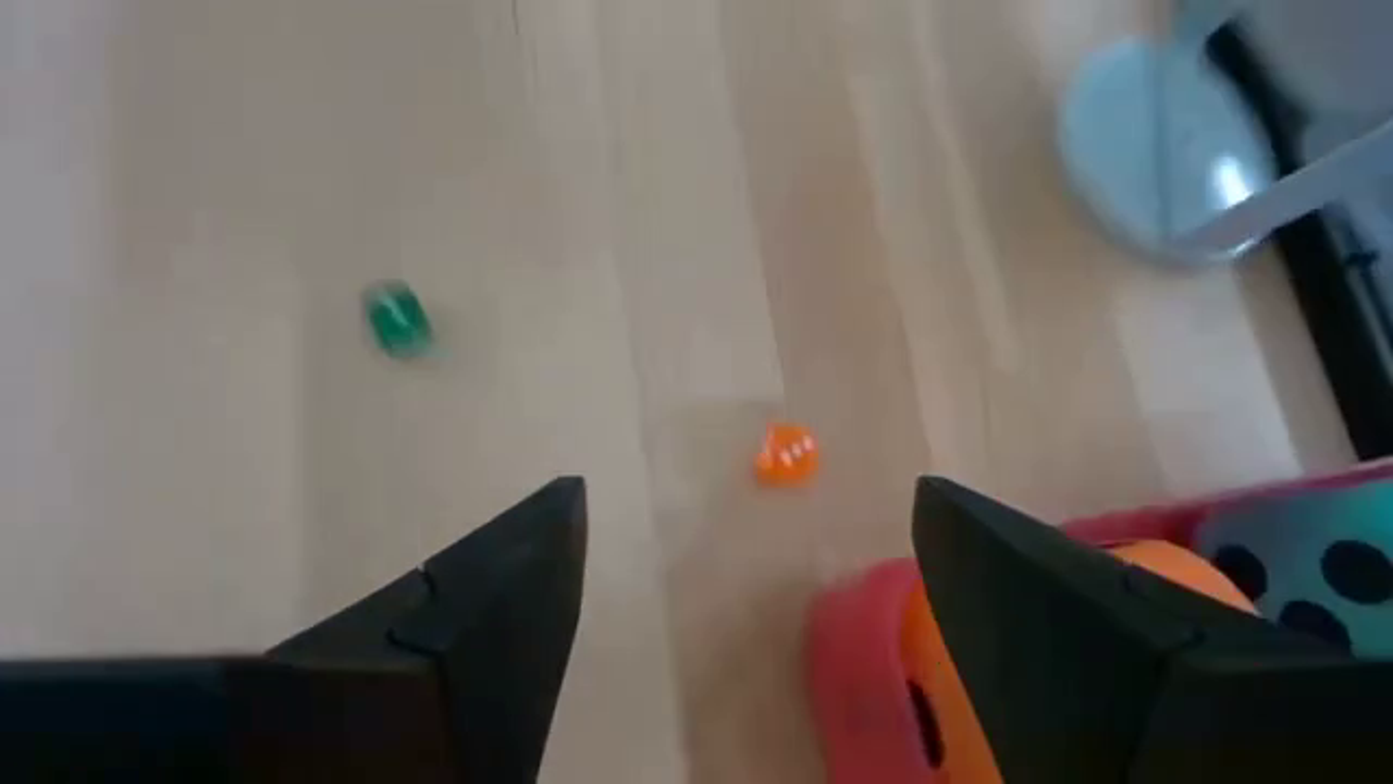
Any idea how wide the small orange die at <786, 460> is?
1.8 centimetres
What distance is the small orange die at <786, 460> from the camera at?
21.3 centimetres
